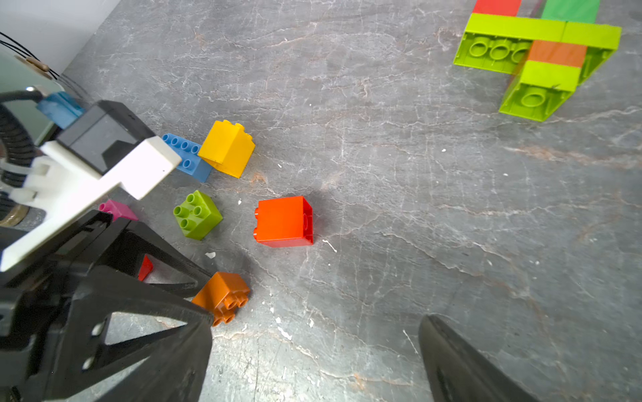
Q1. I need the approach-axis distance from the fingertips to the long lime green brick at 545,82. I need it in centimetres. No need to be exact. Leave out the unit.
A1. 12

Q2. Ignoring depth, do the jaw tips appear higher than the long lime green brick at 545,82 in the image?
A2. no

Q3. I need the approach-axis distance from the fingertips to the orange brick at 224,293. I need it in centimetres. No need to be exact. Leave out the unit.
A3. 6

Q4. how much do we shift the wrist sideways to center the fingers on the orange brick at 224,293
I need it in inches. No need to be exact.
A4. 3 left

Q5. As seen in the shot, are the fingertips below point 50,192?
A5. yes

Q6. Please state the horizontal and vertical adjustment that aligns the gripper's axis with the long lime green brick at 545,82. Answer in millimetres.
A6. 162 right; 86 up

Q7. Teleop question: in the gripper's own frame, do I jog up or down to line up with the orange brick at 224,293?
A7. down

